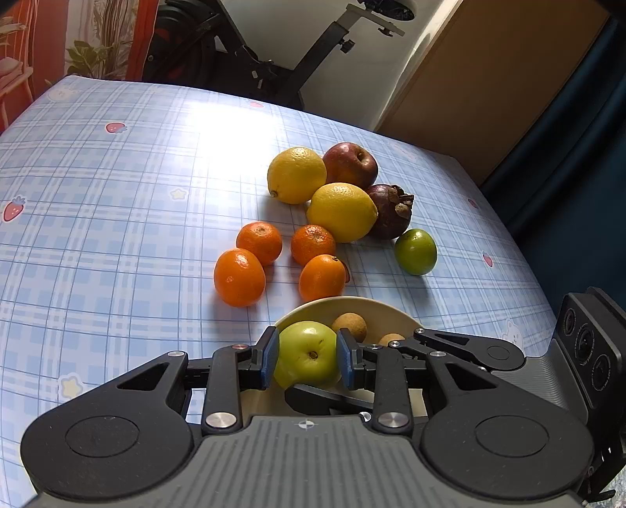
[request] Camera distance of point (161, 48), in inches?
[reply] 31.1 in.
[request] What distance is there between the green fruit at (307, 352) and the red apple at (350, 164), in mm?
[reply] 215 mm.
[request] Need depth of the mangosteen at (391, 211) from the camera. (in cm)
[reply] 28.3 cm.
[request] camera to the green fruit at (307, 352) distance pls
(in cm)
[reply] 15.4 cm.
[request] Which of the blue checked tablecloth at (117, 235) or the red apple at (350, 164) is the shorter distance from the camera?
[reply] The blue checked tablecloth.
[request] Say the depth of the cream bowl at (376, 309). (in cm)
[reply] 22.9 cm.
